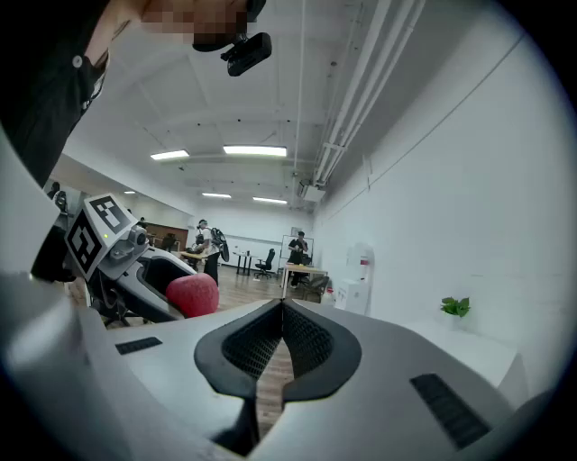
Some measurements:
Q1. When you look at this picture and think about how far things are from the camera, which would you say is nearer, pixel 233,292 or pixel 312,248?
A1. pixel 233,292

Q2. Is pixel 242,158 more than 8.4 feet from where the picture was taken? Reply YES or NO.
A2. YES.

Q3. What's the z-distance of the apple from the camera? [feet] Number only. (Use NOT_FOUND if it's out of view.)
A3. 0.5

